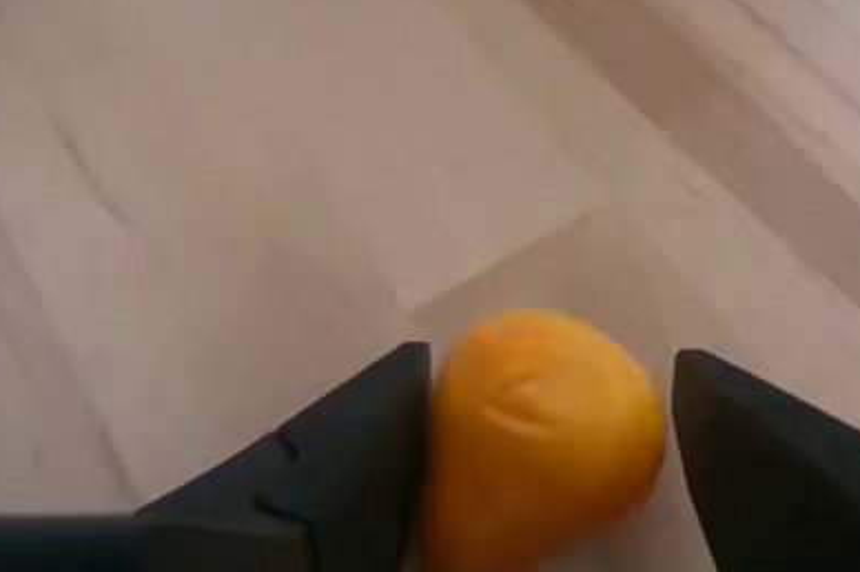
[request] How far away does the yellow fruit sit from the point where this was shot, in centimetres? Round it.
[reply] 9 centimetres
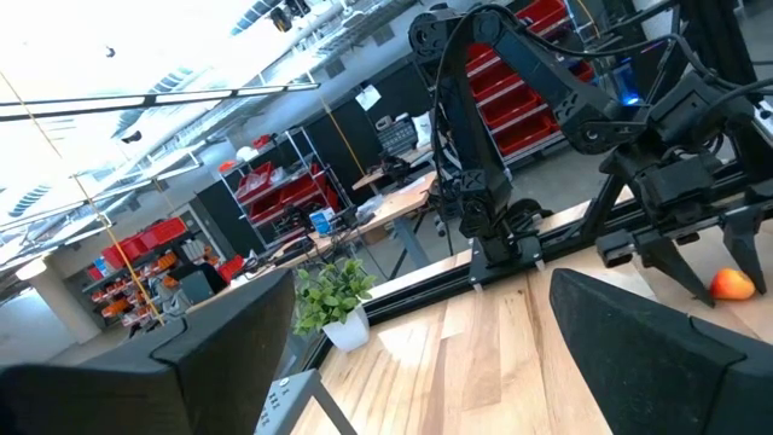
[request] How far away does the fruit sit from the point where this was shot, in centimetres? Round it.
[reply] 37 centimetres
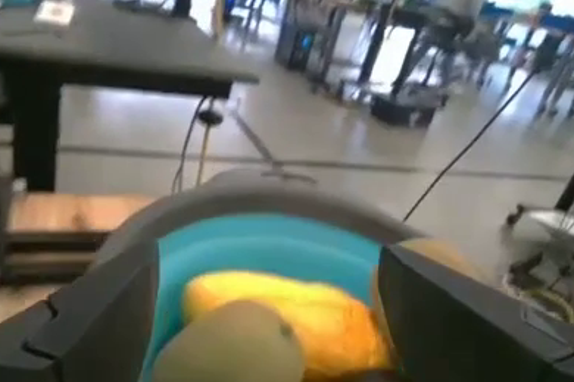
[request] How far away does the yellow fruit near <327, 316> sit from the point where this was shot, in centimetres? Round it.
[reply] 23 centimetres
